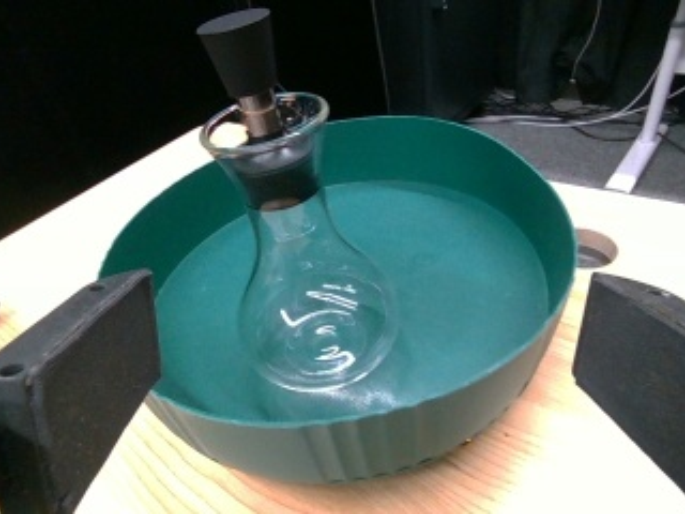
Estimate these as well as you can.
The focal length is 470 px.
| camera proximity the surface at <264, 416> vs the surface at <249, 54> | The surface at <249, 54>. |
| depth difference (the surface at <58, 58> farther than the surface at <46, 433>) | 93.1cm. |
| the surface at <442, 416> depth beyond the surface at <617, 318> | 10.4cm. |
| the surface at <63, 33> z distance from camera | 97.9cm. |
